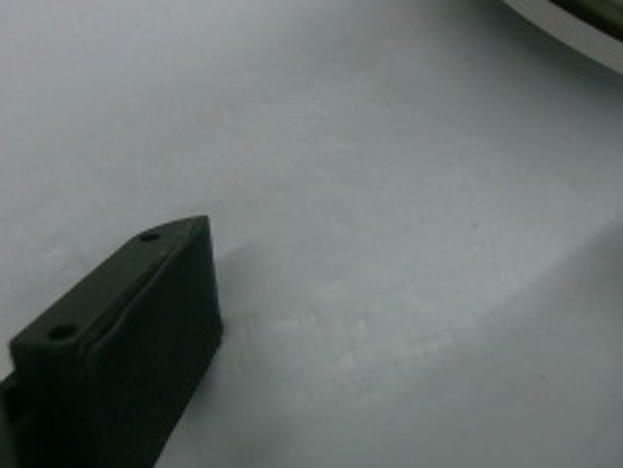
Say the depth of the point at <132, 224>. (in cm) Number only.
11.4

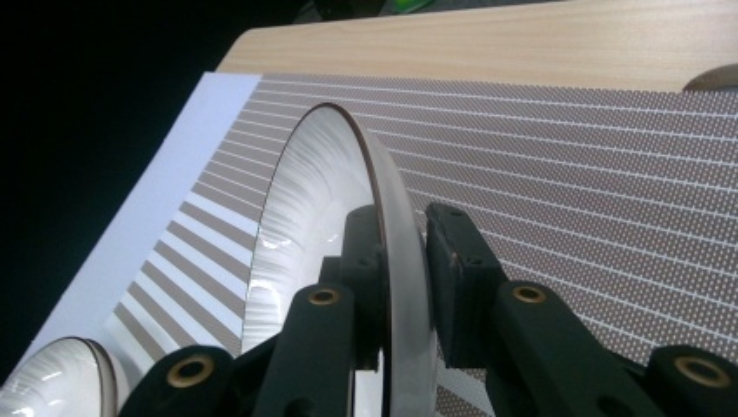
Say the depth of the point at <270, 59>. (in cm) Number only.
46.1

